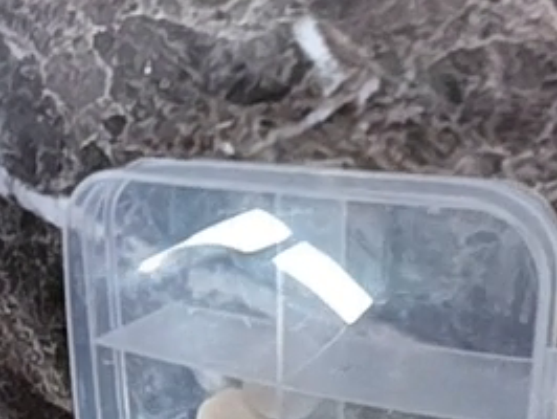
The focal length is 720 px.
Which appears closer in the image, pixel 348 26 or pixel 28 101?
pixel 348 26

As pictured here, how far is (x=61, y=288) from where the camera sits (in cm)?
13.3

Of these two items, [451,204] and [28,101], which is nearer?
[451,204]

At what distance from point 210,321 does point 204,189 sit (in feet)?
0.070

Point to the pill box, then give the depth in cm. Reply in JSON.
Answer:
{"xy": [382, 262], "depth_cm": 9.9}

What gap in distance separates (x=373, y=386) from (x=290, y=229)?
2.6 cm

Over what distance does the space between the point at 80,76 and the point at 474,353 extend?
8.0 centimetres

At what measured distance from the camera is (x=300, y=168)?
0.104m

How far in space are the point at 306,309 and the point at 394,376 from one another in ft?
0.054

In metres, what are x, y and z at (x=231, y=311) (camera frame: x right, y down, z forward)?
(-0.007, 0.016, 0.113)

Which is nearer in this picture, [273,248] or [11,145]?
[273,248]

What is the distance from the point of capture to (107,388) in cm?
13.0

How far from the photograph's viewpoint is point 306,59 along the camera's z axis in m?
0.101

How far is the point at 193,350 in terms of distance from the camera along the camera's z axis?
0.386 feet

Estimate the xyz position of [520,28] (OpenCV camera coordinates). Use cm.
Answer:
(3.1, -2.3, 8.6)

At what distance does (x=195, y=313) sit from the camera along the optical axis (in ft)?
0.383

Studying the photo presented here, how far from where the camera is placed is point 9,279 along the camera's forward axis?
0.140m

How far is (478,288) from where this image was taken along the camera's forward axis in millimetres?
93
